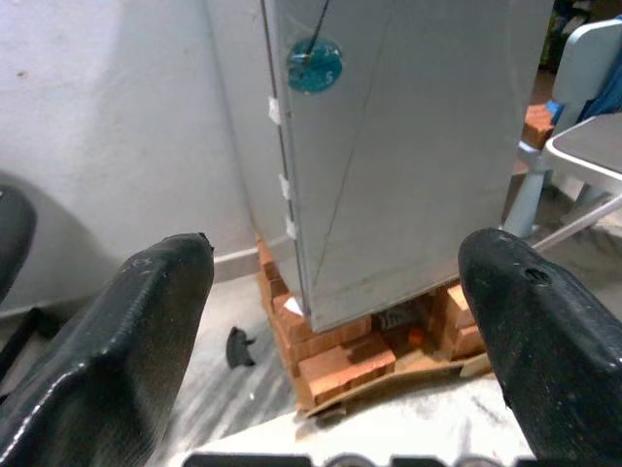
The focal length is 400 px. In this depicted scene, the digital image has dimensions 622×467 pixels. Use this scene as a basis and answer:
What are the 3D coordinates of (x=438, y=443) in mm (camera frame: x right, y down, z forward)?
(260, 433, 815)

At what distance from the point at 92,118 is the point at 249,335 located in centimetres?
65.2

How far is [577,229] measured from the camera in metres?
0.899

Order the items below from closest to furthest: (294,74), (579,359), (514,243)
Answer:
(579,359) → (514,243) → (294,74)

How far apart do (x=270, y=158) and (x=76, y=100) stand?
0.526 m

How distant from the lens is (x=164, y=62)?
882 mm

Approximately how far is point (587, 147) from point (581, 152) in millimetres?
36

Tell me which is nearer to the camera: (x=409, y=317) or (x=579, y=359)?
(x=579, y=359)

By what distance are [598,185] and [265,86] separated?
29.85 inches

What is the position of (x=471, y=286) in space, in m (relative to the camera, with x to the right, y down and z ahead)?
(0.038, 0.013, 0.095)

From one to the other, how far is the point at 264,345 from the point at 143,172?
21.19 inches

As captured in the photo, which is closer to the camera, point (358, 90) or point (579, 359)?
point (579, 359)

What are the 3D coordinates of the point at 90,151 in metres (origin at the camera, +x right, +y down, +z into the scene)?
(-0.522, -0.193, 0.927)

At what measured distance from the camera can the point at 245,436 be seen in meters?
0.859

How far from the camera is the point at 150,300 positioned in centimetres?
6.7

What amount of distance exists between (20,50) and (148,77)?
237 mm

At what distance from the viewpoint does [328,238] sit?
668 millimetres

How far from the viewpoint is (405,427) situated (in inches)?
33.25

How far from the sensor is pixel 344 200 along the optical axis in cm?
63.6

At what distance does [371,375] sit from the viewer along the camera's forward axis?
35.03 inches

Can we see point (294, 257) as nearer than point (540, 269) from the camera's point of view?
No

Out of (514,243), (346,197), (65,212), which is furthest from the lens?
(65,212)

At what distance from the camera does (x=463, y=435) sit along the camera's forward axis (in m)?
0.824
